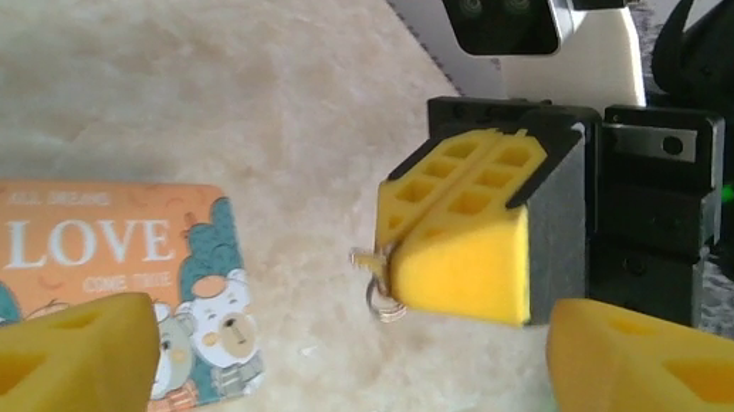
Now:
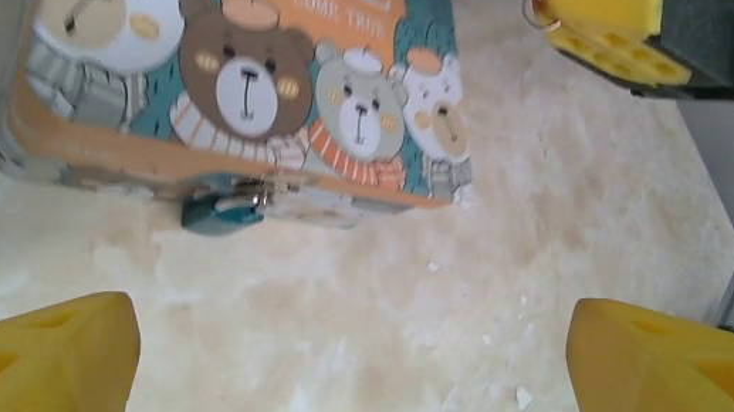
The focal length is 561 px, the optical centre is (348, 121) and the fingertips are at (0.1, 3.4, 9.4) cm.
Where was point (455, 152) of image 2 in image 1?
[243, 354]
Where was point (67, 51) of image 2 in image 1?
out of view
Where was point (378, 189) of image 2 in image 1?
out of view
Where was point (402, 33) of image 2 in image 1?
[187, 271]
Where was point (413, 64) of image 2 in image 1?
[199, 293]
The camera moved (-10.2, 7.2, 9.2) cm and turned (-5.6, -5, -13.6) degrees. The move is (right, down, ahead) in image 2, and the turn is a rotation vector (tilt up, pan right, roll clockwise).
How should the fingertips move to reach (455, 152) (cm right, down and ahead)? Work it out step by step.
In image 1: (243, 354)
Lens distortion: small
Corrected for the turn = (243, 354) rotated by (5.6, 5, 13.6) degrees = (252, 266)
Disparity in x = 252 − 455 = -203 px
Pixels from centre = 252 − 348 = -96 px
Depth = (focal length × move right − pixels from centre × move ahead) ÷ disparity = (561 × (-10.2) − (-96) × 9.2) ÷ (-203) = (-5722.2 − (-883.2)) ÷ (-203) = -4839 ÷ (-203) = 23.8 cm
Right of the camera = (x − centre x) × depth ÷ focal length = (455 − 348) × 23.8 ÷ 561 = 4.5 cm
Down from the camera = (y − centre y) × depth ÷ focal length = (152 − 121) × 23.8 ÷ 561 = 1.3 cm
Offset = (right, down, depth) − fingertips = (4.5, 1.3, 23.8) − (0.1, 3.4, 9.4) = (4.4, -2.1, 14.4) cm
Between the fingers? no
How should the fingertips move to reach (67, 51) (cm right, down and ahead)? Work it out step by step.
In image 1: out of view, so can't triangulate
Estimated depth ≈ 14.8 cm
Right of the camera = (x − centre x) × depth ÷ focal length = (67 − 348) × 14.8 ÷ 561 = -7.4 cm
Down from the camera = (y − centre y) × depth ÷ focal length = (51 − 121) × 14.8 ÷ 561 = -1.8 cm
Offset = (right, down, depth) − fingertips = (-7.4, -1.8, 14.8) − (0.1, 3.4, 9.4) = (-7.5, -5.2, 5.4) cm
Between the fingers? no
